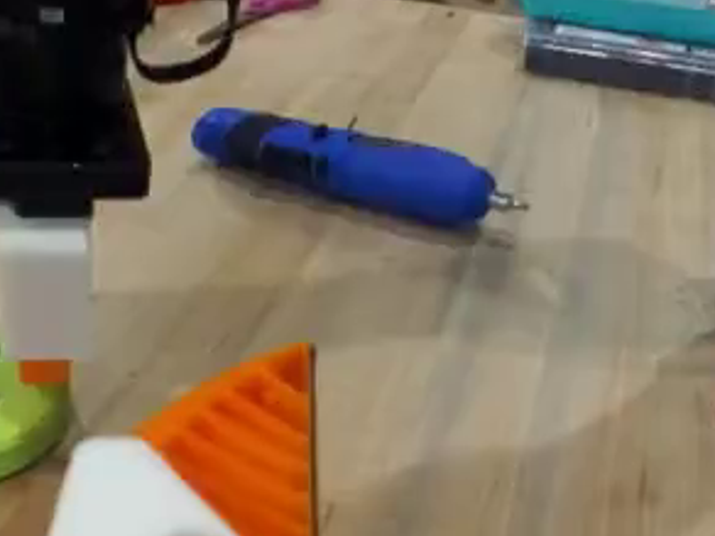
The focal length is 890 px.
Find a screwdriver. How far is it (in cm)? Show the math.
Location: (397, 177)
Endpoints: (197, 127), (525, 209)
Size in pixels = sqrt((525 - 197)^2 + (209 - 127)^2) = 338 px
Real size ≈ 22.6 cm
Depth = focal length * real size / size in pixels = 890 * 22.6 / 338 = 59.5 cm
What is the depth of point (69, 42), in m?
0.28
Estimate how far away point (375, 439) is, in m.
0.41
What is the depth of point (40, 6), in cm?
27.7
